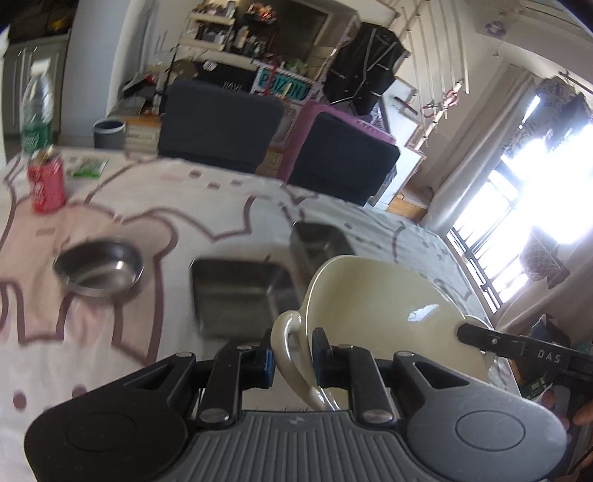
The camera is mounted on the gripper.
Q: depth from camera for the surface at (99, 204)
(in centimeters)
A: 36.7 centimeters
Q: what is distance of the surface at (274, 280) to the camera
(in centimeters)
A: 39.0 centimeters
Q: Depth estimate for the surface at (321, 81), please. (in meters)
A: 1.611 meters
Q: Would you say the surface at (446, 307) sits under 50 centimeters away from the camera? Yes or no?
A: yes
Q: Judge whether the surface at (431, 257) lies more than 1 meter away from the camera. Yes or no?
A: no
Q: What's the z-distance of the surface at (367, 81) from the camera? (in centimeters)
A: 156.7 centimeters
